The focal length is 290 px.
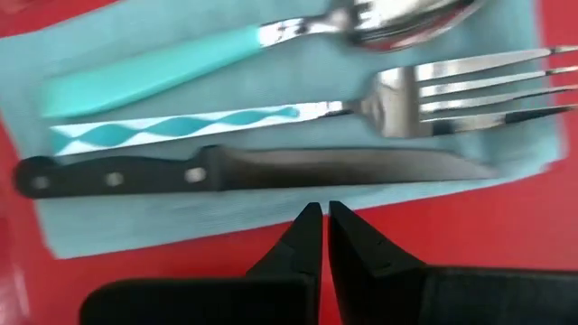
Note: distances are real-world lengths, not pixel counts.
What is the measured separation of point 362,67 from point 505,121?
60 millimetres

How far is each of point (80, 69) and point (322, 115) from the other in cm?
11.7

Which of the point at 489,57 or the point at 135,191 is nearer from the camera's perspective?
the point at 489,57

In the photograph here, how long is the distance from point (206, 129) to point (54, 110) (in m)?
0.075

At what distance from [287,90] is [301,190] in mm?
43

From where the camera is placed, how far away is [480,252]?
121mm

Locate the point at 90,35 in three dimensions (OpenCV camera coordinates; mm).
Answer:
(-97, -60, 137)

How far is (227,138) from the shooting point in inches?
5.25

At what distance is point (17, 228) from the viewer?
0.520 feet

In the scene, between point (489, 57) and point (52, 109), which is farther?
point (52, 109)

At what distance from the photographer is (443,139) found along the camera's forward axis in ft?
0.391

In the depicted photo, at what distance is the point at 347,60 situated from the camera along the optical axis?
0.398 ft

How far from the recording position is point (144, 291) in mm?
34

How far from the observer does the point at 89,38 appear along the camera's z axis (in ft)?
0.451

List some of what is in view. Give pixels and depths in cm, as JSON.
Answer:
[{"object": "fork", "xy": [433, 95], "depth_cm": 11.7}, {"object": "spoon", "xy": [270, 36], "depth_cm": 12.5}, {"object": "black-handled knife", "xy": [244, 170], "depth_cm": 12.9}]

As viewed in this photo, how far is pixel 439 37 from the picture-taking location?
0.117 metres

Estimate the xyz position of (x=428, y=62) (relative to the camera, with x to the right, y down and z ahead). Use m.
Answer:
(0.054, -0.041, 0.118)
